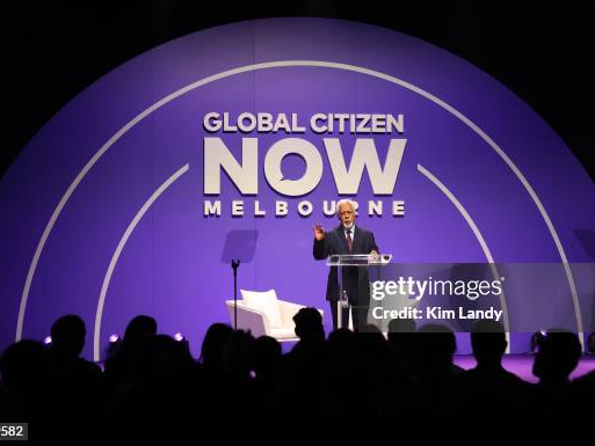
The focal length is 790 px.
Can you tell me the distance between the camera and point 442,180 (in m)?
9.01

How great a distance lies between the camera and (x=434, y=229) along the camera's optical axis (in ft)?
29.5

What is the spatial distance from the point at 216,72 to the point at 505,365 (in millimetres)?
4430

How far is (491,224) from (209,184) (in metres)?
3.22

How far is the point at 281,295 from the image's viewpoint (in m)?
8.75

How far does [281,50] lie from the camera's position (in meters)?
9.02

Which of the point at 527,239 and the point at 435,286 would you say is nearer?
the point at 435,286

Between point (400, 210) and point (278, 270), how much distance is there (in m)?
1.54

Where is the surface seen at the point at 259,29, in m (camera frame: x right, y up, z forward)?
(-0.43, 2.19, 9.00)

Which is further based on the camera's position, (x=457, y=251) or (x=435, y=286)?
(x=457, y=251)

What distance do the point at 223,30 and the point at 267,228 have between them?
2293mm

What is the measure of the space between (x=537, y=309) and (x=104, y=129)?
16.6 ft

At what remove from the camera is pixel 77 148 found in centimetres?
878

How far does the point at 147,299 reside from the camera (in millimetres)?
8736

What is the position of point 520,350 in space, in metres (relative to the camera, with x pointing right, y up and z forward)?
(2.50, -1.43, 8.95)

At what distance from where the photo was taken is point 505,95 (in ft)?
29.9

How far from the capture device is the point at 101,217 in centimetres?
877

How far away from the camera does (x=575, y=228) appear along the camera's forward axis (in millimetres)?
9090

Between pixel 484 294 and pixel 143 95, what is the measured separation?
505 centimetres

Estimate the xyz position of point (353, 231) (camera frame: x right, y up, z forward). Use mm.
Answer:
(549, -80, 7842)
